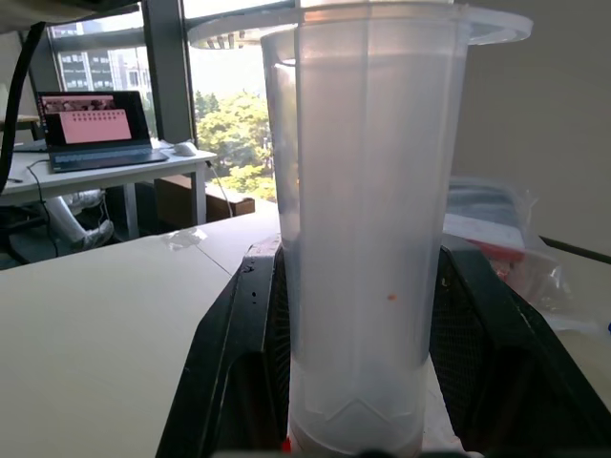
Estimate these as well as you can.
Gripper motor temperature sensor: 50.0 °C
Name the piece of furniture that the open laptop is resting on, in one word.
Table
Along the viewing direction, how far away is the spot @ (363,239)? Report lengths in mm. Digits only.
71
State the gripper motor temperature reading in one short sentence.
The gripper motor temperature reads 50.0 °C.
What's the spatial distance between the spot at (345,36) and the spot @ (363,239)? Report lengths in mm. Digits only.
35
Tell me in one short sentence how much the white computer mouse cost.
I can't tell the mouse's price from the photo.
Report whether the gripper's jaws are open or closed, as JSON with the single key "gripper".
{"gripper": "open"}
